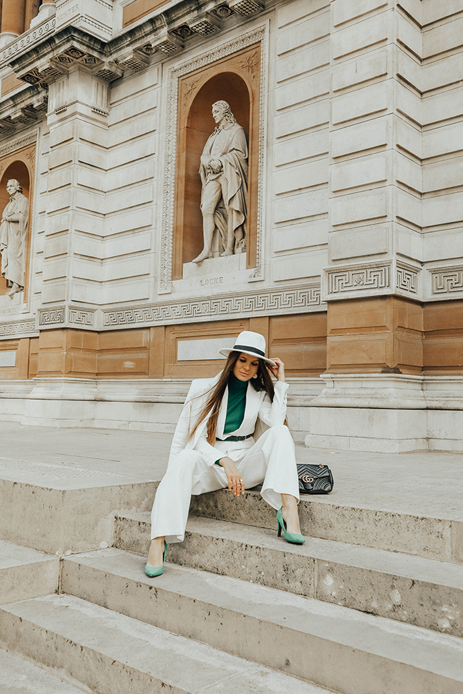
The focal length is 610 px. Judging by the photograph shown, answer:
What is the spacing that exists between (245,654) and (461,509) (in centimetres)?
163

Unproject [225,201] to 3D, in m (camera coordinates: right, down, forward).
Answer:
(-0.11, -2.73, 11.47)

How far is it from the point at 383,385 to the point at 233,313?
11.8ft

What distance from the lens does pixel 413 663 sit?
2.59 metres

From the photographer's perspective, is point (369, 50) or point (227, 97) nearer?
point (369, 50)

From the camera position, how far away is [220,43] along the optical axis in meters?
11.6

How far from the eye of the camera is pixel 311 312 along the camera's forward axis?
968 centimetres

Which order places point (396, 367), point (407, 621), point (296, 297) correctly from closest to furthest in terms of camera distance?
point (407, 621) < point (396, 367) < point (296, 297)

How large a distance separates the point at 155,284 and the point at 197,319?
1.49 meters

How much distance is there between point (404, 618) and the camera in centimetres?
307

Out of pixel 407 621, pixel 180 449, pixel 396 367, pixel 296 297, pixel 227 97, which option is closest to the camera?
pixel 407 621

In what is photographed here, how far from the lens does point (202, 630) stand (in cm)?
330

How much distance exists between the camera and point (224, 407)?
457cm

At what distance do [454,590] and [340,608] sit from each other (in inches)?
24.8

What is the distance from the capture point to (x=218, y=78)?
39.1 feet

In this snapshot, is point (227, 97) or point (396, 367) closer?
point (396, 367)

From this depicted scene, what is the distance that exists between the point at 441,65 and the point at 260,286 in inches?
167

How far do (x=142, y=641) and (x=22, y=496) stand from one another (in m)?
1.77

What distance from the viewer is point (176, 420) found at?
11102 millimetres

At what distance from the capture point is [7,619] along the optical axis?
366 centimetres

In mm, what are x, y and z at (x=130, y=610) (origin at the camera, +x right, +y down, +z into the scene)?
(-601, 1568, 3639)

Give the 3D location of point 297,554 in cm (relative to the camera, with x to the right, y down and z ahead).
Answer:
(38, 121, 355)
